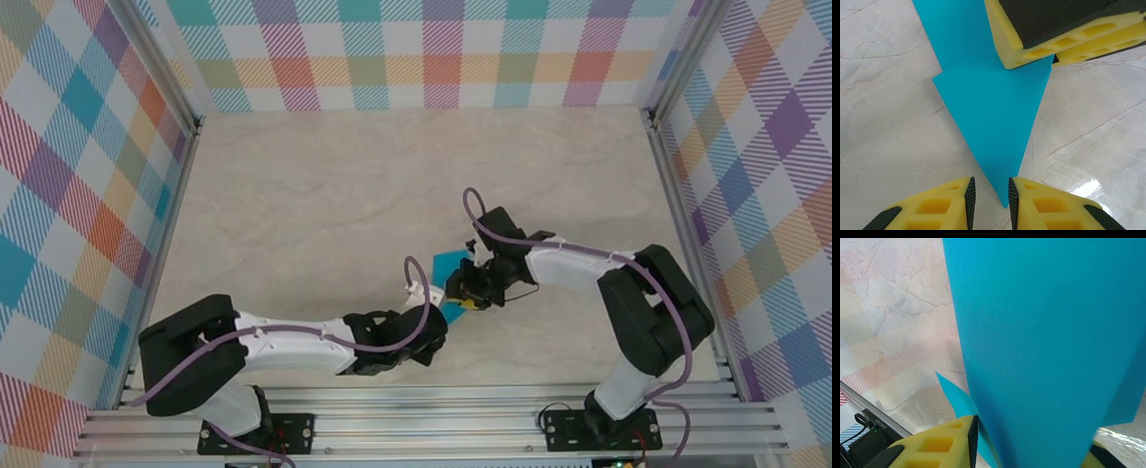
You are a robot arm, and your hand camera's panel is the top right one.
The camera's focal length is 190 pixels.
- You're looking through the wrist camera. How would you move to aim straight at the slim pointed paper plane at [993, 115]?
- right: 1 millimeter, then up: 17 millimeters
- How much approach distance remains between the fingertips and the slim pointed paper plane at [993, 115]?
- about 46 millimeters
